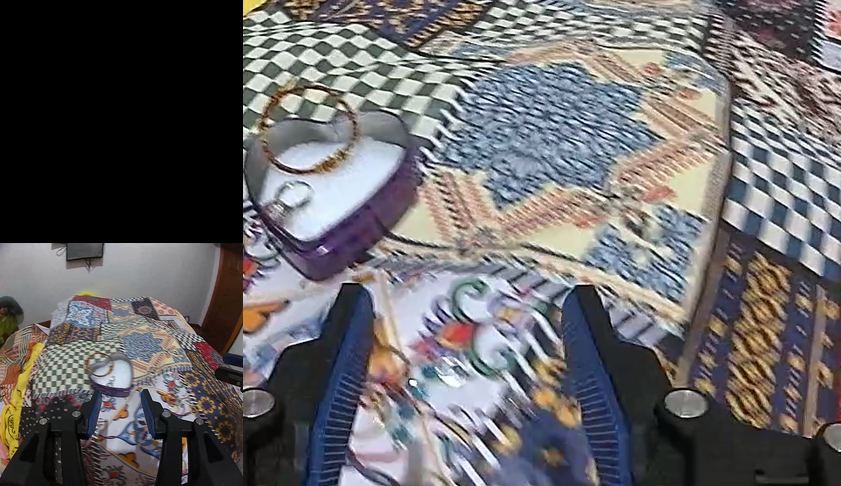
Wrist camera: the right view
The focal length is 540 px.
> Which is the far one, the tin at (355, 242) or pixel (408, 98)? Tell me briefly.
I think pixel (408, 98).
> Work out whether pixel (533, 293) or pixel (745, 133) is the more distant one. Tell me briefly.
Probably pixel (745, 133).
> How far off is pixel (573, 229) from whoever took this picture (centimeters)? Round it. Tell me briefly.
It's 26cm away.
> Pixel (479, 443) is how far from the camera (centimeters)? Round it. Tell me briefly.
20cm or so.
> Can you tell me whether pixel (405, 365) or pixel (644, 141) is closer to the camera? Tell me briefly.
That's pixel (405, 365).
